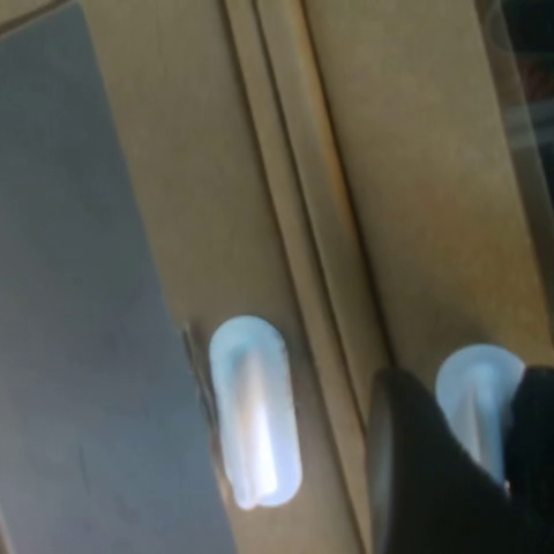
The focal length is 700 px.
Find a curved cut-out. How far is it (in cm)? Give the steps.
Position in the image: (249, 364)
Edges: (243, 317), (268, 506)
Size in pixels = sqrt((268 - 243)**2 + (506 - 317)**2) = 191 px
Actual size ~ 3.8 cm
Depth = focal length * actual size / size in pixels = 700 * 3.8 / 191 = 13.9 cm
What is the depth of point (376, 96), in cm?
11.7
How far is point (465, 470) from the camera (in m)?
0.075
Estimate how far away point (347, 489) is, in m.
0.132
